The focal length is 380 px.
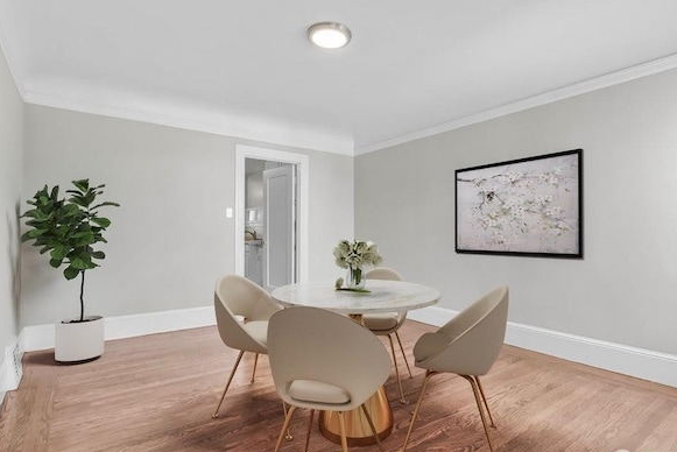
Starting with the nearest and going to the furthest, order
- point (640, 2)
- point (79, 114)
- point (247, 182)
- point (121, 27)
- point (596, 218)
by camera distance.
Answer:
point (640, 2) → point (121, 27) → point (596, 218) → point (79, 114) → point (247, 182)

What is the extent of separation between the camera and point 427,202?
4.66m

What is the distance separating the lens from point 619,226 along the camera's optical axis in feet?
9.91

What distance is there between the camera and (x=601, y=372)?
118 inches

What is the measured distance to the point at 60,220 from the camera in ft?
10.6

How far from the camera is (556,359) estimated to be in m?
3.31

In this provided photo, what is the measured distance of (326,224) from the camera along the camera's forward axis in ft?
18.0

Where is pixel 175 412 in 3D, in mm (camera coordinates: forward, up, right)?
(2372, -1147, -997)

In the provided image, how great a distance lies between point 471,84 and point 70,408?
3.88m

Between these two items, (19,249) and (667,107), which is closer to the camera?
(667,107)

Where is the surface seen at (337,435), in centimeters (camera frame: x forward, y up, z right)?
(200, -110, 0)

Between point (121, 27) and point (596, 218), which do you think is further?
point (596, 218)

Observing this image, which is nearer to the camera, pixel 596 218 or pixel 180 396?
pixel 180 396

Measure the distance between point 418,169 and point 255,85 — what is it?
2.20 meters

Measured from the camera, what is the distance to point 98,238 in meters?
3.38

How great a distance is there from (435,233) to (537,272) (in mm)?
1275

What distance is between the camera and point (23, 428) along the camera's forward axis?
2188mm

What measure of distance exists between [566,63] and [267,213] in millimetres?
4406

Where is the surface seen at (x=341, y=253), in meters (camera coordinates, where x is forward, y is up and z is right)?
(2.39, -0.17, 0.02)

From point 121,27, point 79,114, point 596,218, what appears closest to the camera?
point 121,27

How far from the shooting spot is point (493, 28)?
8.21 feet

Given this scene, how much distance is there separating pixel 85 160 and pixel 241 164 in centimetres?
158

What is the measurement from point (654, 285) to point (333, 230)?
12.1ft
